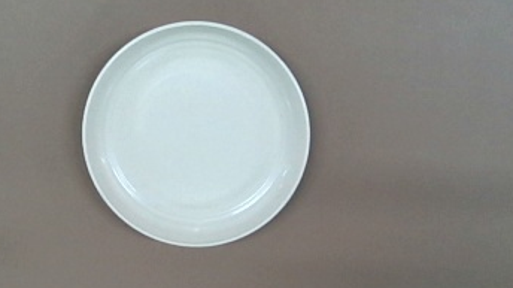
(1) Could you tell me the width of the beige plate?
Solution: 19.9 centimetres
